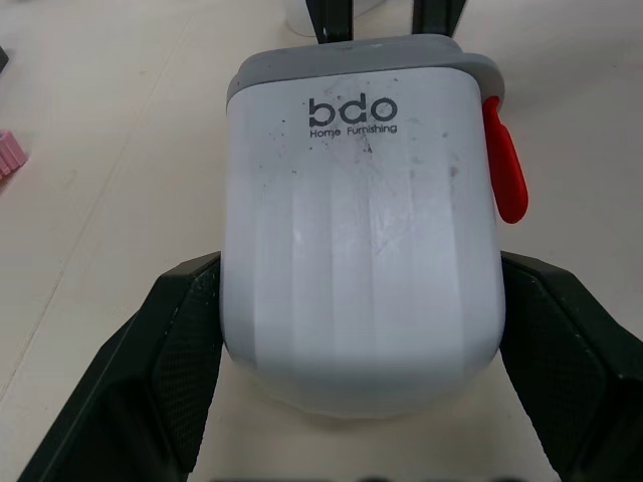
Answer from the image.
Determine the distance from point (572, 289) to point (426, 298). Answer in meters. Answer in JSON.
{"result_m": 0.026}
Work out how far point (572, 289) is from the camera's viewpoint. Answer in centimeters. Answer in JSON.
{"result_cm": 6.9}
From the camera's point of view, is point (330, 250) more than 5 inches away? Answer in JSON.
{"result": false}
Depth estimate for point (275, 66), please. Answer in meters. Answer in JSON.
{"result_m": 0.092}
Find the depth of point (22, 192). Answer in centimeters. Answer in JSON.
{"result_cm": 21.9}
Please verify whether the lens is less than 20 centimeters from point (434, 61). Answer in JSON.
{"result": true}
